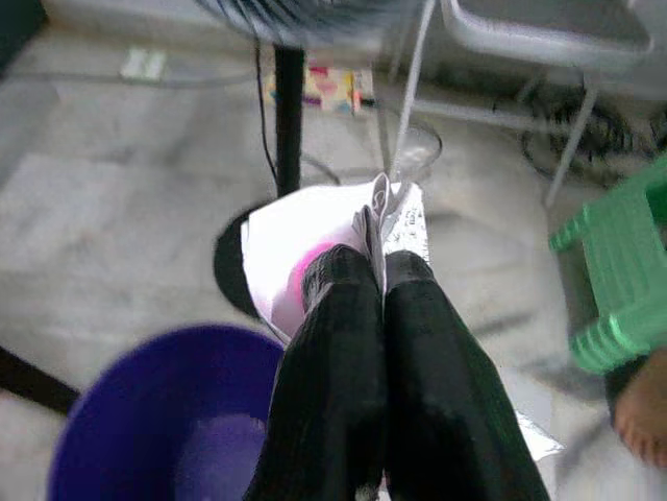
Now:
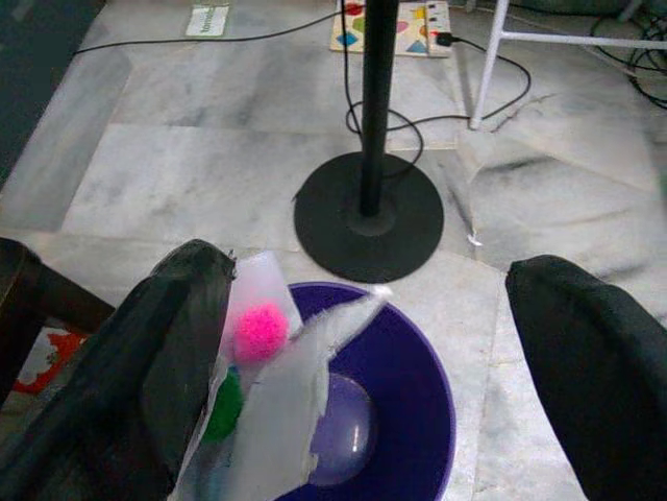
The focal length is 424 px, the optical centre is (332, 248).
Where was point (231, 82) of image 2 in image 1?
[162, 124]
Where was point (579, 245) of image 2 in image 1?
[478, 294]
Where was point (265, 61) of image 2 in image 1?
[197, 106]
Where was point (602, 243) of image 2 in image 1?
[497, 293]
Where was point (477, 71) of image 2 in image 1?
[394, 133]
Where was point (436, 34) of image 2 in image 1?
[360, 100]
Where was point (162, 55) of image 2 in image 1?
[92, 92]
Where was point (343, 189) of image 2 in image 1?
hidden
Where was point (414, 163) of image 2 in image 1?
hidden
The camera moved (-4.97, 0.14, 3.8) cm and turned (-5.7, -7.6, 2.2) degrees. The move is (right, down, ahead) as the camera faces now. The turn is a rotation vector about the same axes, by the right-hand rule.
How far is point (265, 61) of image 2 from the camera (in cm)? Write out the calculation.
Same point in image 1: (197, 106)
Lens distortion: small
Without the rotation = (197, 106) rotated by (5.7, 7.6, -2.2) degrees = (247, 67)
Disparity in x = 247 - 265 = -18 px
Pixels from centre = 247 - 332 = -85 px
Depth = (focal length · move right - pixels from centre · move ahead) / disparity = (424 · (-4.97) - (-85) · 3.8) / (-18) = (-2107.28 - (-323)) / (-18) = -1784.28 / (-18) = 99.1 cm
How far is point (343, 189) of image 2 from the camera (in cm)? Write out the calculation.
Same point in image 1: hidden, so can't triangulate
Estimated depth ≈ 83.9 cm
